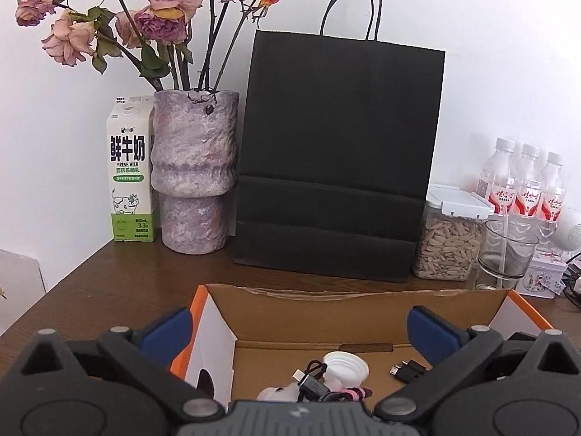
Is it the open cardboard box near (349, 307) or the milk carton near (132, 176) that's farther from the camera?
the milk carton
Does the black paper bag near (339, 158) stretch wider than 140mm? True or false?
true
Camera-to-black paper bag near (339, 158) range (millimetres)?
about 429mm
